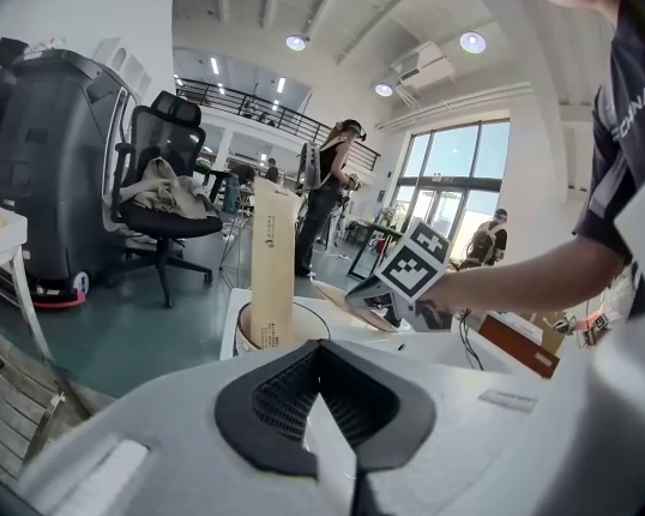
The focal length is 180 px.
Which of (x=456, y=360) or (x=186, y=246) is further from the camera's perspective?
(x=186, y=246)

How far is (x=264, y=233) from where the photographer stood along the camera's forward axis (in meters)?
0.145

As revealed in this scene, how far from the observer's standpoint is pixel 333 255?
10.714 feet

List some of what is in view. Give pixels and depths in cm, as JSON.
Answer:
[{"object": "cup", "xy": [312, 324], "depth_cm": 16.4}]

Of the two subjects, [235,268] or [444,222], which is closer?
[235,268]

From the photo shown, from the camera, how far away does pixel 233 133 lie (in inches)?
167.30

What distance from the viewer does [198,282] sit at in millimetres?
1059

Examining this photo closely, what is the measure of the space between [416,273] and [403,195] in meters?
5.746

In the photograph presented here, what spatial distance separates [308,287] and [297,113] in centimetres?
557.8

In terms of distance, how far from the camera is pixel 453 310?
22.8cm

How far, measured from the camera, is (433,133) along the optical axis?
13.769 ft

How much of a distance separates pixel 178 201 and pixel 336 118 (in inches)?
235.33

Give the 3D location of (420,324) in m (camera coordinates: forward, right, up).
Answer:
(0.253, 0.150, -0.103)

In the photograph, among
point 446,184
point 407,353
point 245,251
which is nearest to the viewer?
point 407,353

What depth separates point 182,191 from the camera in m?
0.807

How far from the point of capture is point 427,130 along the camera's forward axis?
425.8 centimetres

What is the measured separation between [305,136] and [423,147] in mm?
3664

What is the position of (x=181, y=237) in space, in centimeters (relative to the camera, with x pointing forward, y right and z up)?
(73.1, -66.7, 9.6)
